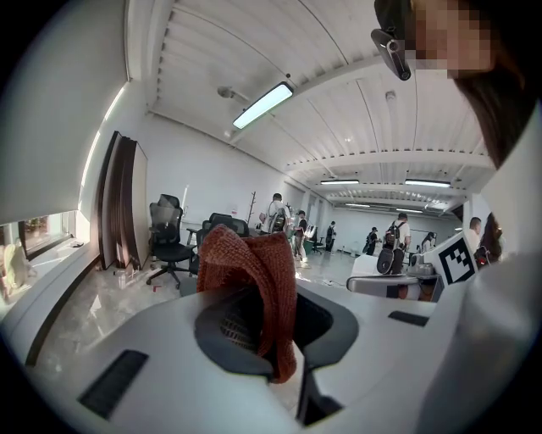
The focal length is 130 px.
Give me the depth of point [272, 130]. It's roughly 239.1 cm from the lens.
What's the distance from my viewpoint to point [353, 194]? That's 468.7 cm.
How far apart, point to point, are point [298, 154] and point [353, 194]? Best guess: 314.9 cm.
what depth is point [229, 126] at I'd say 241.3 cm.
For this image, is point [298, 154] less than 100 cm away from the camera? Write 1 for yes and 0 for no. 0
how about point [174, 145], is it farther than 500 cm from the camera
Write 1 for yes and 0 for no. 0
